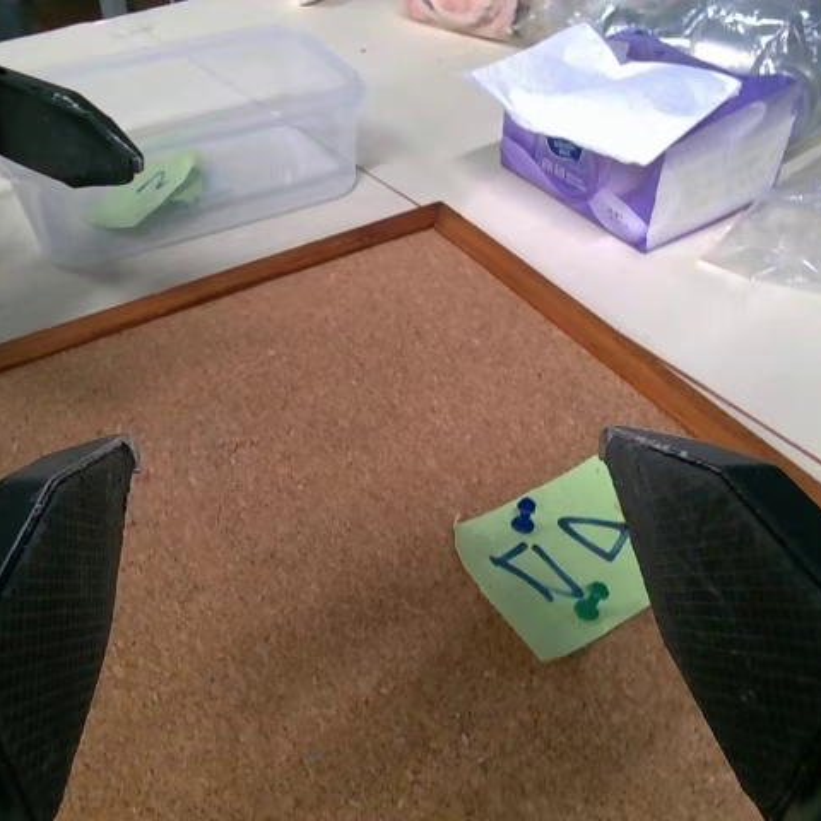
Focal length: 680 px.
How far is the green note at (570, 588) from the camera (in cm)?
21.7
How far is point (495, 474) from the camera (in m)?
0.241
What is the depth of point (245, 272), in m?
0.334
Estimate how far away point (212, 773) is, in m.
0.175
